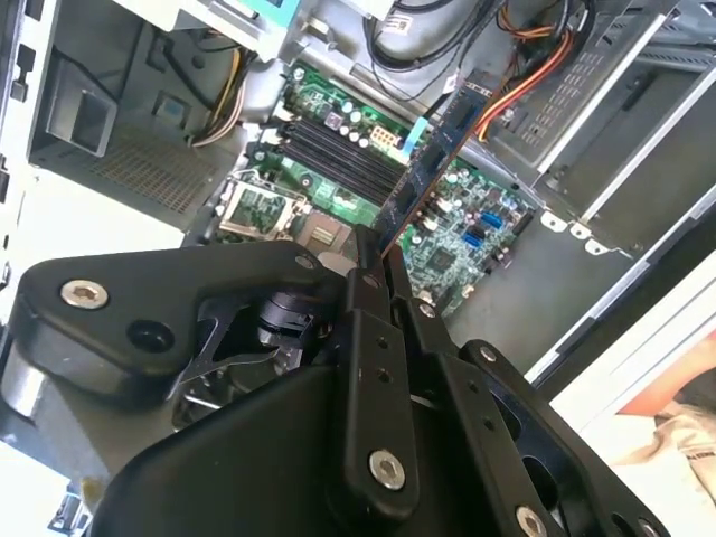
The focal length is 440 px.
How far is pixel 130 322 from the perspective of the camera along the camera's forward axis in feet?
0.231

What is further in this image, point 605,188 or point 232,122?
point 232,122

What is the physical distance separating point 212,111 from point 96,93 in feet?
0.461

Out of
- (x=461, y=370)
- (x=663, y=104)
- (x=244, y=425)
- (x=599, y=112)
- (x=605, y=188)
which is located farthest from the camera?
(x=599, y=112)

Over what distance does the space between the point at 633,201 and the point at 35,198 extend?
357 mm

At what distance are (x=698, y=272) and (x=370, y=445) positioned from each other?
0.266 m

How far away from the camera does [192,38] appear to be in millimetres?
327

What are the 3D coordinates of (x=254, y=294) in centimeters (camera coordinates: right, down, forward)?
(-2.3, 0.6, 9.9)

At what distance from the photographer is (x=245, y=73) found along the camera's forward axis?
0.332 metres

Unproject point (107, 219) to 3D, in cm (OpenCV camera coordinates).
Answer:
(-13.4, -2.6, 23.6)

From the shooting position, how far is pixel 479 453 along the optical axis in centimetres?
7.2

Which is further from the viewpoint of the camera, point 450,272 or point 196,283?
point 450,272

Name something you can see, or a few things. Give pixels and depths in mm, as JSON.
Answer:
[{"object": "ram", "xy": [431, 157], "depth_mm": 144}]

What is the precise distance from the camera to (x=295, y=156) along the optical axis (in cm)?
35.8

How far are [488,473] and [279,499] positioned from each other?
3.2 cm

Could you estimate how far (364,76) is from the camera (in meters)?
0.346

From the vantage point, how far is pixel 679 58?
28.0cm

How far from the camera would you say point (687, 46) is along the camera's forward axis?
10.36 inches
